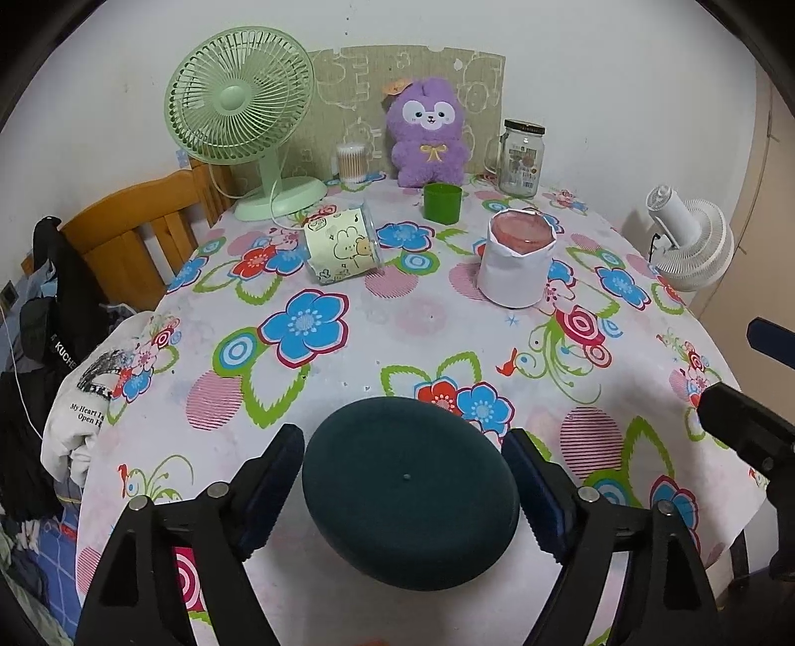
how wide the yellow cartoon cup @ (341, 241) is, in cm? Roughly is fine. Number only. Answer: 6
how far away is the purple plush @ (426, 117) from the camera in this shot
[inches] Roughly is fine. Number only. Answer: 16
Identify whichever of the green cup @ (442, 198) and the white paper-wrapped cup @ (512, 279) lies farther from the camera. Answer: green cup
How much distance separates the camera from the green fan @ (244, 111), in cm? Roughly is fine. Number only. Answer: 27
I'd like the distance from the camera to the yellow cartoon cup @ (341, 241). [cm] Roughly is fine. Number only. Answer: 26
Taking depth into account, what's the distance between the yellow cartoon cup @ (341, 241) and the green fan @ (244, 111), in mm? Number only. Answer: 255
